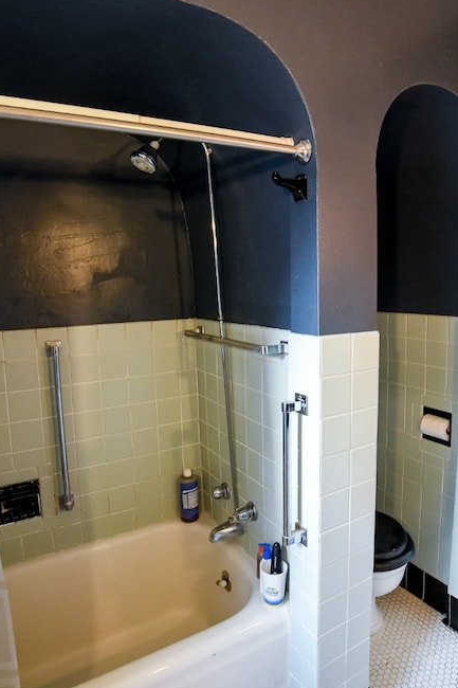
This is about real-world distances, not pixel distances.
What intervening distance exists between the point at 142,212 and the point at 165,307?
42cm

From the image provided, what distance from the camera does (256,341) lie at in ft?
5.01

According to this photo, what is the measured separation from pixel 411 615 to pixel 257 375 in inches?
52.5

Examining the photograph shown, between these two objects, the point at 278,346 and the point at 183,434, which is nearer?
the point at 278,346

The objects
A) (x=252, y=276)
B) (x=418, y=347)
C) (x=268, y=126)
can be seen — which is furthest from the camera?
(x=418, y=347)

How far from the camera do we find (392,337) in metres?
1.95

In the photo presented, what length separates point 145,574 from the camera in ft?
6.18

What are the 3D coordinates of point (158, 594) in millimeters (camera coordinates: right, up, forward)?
(-301, -1094, 1881)

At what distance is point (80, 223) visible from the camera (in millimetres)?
1727

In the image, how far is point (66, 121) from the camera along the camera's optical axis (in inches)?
34.3

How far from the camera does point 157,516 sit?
1.97m

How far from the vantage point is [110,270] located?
179 cm

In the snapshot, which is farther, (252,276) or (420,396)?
(420,396)

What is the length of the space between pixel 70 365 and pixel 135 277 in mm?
448

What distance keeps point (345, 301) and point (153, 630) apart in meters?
1.63

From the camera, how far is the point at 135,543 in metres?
1.88

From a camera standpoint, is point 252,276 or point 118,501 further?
point 118,501

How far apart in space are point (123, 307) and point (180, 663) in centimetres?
126

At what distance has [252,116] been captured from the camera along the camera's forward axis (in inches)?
49.3

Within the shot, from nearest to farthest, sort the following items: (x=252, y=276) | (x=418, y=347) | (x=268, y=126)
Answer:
(x=268, y=126) < (x=252, y=276) < (x=418, y=347)

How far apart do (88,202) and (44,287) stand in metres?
0.38

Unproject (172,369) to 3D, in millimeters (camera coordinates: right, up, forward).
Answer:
(-246, -117, 1940)

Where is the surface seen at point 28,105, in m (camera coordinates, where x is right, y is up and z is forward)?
(-0.38, 0.46, 0.83)
